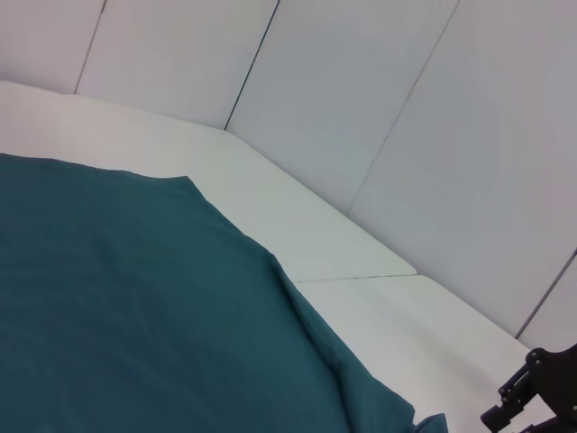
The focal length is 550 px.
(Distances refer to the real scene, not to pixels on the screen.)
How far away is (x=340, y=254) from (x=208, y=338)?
0.399 m

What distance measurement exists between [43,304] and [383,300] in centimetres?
46.2

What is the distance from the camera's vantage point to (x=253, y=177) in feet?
3.405

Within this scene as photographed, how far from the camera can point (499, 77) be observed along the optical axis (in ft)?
2.892

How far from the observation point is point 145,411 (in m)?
0.372

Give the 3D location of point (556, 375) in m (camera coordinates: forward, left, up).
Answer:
(0.442, -0.218, -0.125)

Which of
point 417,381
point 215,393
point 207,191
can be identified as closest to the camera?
point 215,393

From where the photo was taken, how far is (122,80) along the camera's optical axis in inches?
41.68

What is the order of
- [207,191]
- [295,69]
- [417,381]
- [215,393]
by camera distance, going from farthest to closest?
[295,69]
[207,191]
[417,381]
[215,393]

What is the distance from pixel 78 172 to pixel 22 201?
133 millimetres

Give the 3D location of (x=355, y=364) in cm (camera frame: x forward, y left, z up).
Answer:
(54.6, -7.2, -14.4)

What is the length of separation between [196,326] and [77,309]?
10.3 cm

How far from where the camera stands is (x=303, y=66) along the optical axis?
3.808 ft

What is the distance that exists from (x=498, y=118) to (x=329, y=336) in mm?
508

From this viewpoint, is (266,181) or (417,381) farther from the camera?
(266,181)

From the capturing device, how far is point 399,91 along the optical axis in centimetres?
100.3

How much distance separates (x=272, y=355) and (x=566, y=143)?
577mm

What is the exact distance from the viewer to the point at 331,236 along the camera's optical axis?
0.915 meters

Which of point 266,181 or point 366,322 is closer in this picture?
point 366,322

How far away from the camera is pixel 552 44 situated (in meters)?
0.829

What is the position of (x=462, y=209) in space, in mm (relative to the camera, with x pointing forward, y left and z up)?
(918, -300, 16)

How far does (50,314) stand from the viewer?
1.374 ft

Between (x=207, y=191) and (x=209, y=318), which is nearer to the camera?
(x=209, y=318)
